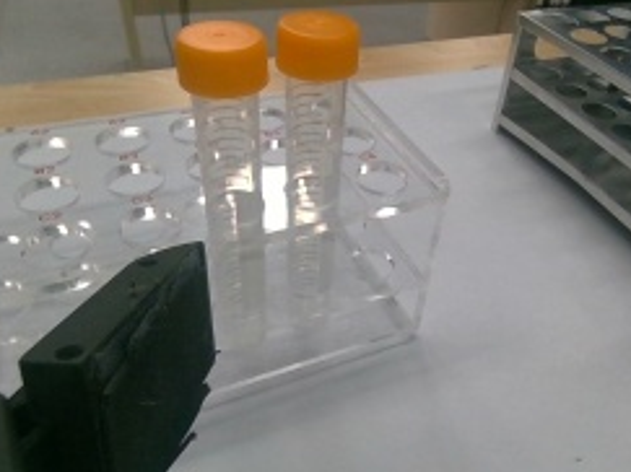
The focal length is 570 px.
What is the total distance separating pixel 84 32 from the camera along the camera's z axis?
220.0 cm

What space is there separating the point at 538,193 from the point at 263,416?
197 millimetres

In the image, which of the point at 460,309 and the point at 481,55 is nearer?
the point at 460,309

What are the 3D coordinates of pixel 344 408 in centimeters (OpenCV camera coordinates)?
(1.0, 6.1, 19.7)

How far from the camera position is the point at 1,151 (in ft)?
0.62

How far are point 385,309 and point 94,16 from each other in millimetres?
2440

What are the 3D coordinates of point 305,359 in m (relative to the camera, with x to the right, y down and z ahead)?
(-0.003, 0.047, 0.212)

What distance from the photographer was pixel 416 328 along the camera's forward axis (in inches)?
8.71

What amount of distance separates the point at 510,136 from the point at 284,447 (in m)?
0.25

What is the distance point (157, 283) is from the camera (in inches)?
3.30

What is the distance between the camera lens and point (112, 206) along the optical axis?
169 mm

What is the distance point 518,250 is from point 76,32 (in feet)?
7.49

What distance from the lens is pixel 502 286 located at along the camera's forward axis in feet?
0.80

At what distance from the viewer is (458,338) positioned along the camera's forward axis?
0.22 meters

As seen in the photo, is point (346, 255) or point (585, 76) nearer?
point (346, 255)

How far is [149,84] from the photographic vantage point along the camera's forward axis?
42.5 cm

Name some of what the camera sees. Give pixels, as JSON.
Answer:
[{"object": "clear rack", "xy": [138, 206]}]

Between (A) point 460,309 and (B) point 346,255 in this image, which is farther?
(A) point 460,309
